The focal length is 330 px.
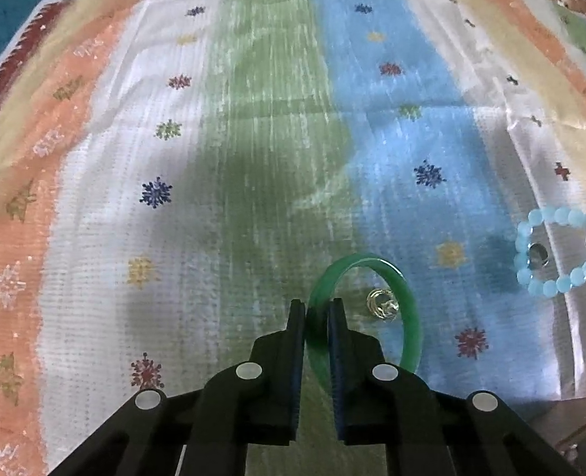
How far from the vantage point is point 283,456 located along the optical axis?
0.139m

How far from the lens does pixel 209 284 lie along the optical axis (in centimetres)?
17.8

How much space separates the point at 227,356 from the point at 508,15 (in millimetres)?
575

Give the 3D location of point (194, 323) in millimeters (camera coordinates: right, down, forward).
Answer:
(-54, 47, 167)

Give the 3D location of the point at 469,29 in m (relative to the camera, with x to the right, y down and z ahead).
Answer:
(0.210, -0.255, 0.291)

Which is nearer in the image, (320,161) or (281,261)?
(281,261)

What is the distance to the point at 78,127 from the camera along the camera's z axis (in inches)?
8.89

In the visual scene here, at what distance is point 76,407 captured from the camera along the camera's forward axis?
0.469 ft

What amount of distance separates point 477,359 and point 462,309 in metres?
0.033

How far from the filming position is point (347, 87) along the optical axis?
24.3 cm

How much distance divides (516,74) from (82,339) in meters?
0.452

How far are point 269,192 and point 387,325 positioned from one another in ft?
0.357

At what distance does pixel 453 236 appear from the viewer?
19.3cm

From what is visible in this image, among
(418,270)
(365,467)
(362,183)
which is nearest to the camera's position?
(365,467)

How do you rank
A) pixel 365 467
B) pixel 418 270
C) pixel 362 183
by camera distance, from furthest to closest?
pixel 362 183 > pixel 418 270 > pixel 365 467

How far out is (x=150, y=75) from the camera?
0.249 metres

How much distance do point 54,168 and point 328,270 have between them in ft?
0.768

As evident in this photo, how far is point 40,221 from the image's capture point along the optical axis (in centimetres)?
19.0

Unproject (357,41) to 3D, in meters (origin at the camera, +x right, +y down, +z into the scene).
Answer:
(0.060, -0.191, 0.269)

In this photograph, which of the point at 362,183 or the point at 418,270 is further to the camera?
the point at 362,183

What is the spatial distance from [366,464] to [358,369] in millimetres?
107

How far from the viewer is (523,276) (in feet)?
0.581
